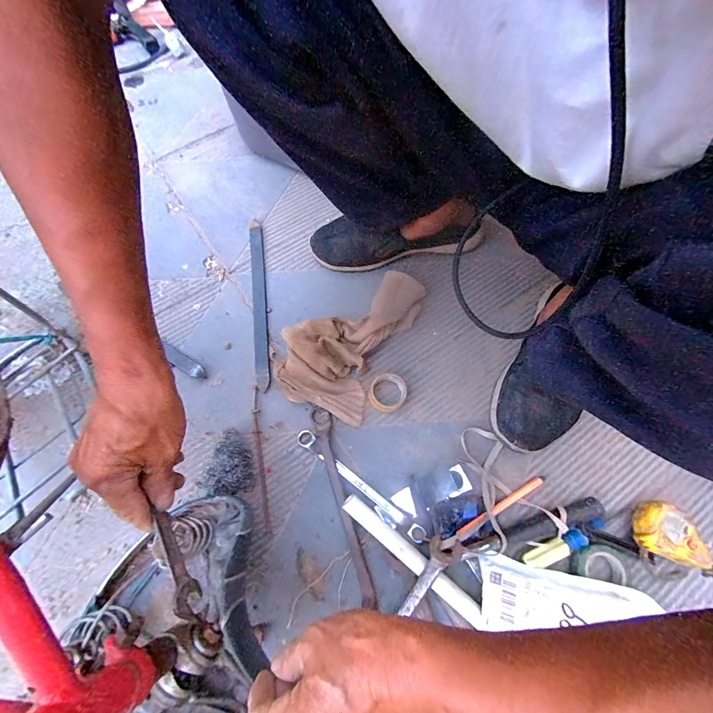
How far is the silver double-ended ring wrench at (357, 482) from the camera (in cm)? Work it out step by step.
Opposite edges: (299, 432), (424, 541)
Actual span across the line of sight ≈ 21.0 cm
Span in the image = √((424 - 299)² + (541 - 432)²) = 166 px
Focal length ≈ 330 px
Depth = focal length · actual span / span in the image = 330 · 21.0 / 166 = 41.7 cm
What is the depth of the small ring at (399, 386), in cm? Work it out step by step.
Opposite edges: (387, 373), (387, 413)
Actual span across the line of sight ≈ 5.5 cm
Span in the image = 413 - 373 = 40 px
Depth = focal length · actual span / span in the image = 330 · 5.5 / 40 = 45.4 cm
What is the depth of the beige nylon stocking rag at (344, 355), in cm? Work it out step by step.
Opposite edges: (402, 272), (328, 412)
Actual span across the line of sight ≈ 22.5 cm
Span in the image = √((402 - 328)² + (412 - 272)²) = 158 px
Depth = focal length · actual span / span in the image = 330 · 22.5 / 158 = 47.0 cm
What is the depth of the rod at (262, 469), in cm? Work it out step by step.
Opposite edges: (254, 385), (267, 534)
Actual span across the line of sight ≈ 19.5 cm
Span in the image = √((267 - 254)² + (534 - 385)²) = 150 px
Depth = focal length · actual span / span in the image = 330 · 19.5 / 150 = 42.9 cm
